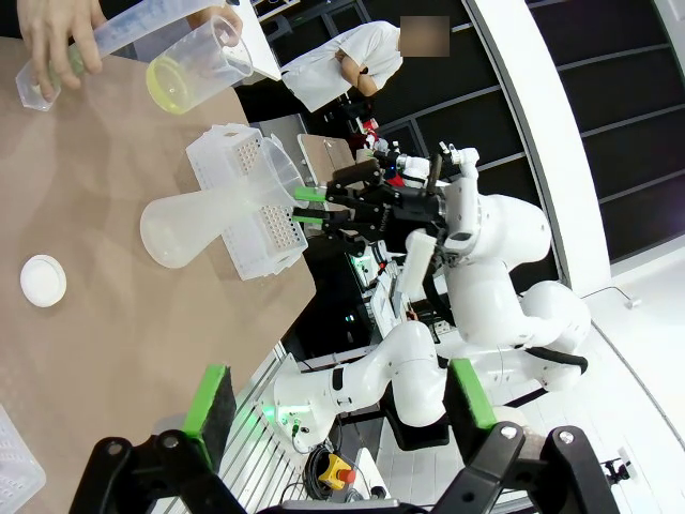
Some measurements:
[request] What distance separates the spot at column 363, row 308 from the spot at column 396, row 421 (m)? Number only.
[reply] 0.81
[request] Find the distance between the spot at column 277, row 475 and the camera. I need it in m. Number only.
[reply] 0.79
[request] What's the camera depth reading for the spot at column 611, row 17 (m)? Number only.
[reply] 3.10
